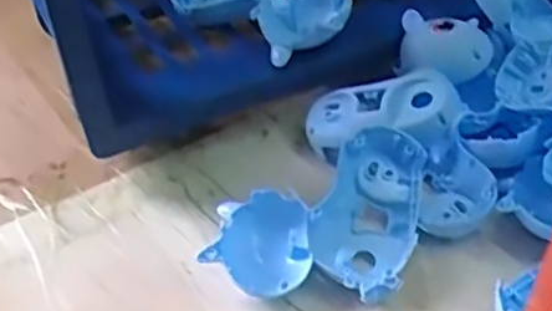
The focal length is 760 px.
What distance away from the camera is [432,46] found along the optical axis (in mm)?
590

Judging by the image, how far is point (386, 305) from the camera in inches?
18.78

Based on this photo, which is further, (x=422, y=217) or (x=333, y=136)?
(x=333, y=136)

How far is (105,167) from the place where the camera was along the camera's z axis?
57.6 centimetres

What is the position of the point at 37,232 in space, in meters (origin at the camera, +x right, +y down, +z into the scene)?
(-0.163, 0.053, 0.527)

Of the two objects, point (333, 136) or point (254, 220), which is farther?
point (333, 136)

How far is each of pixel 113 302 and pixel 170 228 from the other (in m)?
0.071

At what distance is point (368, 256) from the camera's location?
504mm

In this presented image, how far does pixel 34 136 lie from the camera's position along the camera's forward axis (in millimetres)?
639

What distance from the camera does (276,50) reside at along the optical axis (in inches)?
22.84

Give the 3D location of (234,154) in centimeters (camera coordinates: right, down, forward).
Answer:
(-3.3, 0.0, 60.4)

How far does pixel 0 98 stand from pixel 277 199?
29.3 centimetres

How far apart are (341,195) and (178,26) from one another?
0.236m

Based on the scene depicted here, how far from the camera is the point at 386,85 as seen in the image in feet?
1.855

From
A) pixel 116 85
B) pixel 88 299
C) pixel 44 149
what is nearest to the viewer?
pixel 88 299

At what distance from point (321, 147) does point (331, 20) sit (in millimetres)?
98

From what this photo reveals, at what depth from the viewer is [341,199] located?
1.697 ft

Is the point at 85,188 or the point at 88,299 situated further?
the point at 85,188

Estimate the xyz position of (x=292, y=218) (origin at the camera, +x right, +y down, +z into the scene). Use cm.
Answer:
(1.1, 4.1, 49.8)

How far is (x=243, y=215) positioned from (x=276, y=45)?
0.147m

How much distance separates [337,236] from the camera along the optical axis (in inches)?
20.10

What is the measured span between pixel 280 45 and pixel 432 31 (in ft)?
0.394

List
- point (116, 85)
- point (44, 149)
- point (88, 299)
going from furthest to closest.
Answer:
point (44, 149) → point (116, 85) → point (88, 299)
